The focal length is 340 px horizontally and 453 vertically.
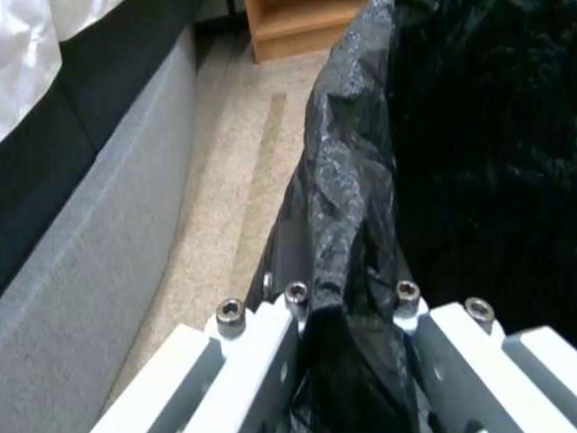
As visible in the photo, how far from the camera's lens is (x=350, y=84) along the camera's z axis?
0.132m

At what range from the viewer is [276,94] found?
0.940 m

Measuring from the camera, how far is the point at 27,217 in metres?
0.381

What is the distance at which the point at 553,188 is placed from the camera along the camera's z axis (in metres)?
0.187

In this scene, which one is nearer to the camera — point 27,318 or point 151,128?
point 27,318

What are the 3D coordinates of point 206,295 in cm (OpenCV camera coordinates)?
(-13.3, 9.6, 55.2)

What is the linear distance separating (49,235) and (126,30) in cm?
31.3

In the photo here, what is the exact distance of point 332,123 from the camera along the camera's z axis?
127 millimetres

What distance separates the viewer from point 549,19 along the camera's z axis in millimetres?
161

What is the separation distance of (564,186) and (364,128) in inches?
5.52

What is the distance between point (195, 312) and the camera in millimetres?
535

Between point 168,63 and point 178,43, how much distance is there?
103 mm

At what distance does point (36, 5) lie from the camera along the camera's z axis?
1.090 ft

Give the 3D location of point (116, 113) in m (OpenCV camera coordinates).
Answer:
(-0.278, -0.125, 0.551)

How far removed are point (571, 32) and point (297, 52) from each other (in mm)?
982

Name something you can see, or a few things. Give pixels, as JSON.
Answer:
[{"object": "black bag", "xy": [354, 243]}]

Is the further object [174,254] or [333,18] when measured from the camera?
[333,18]

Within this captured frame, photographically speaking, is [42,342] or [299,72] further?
[299,72]
